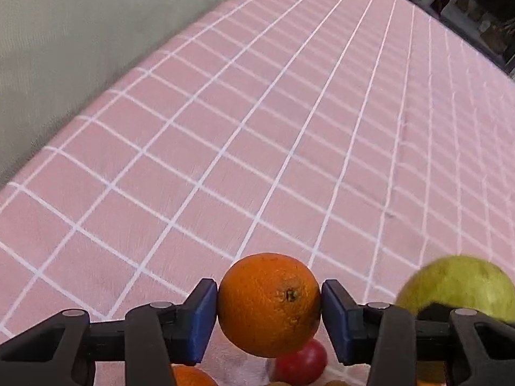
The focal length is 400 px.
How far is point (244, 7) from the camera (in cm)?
46.8
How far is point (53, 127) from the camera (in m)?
0.272
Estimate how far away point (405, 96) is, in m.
0.497
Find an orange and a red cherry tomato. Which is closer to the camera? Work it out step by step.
Orange: at (270, 304), depth: about 13.3 cm
Red cherry tomato: at (302, 366), depth: about 20.9 cm
Comparison: 13.3 < 20.9
Closer: orange
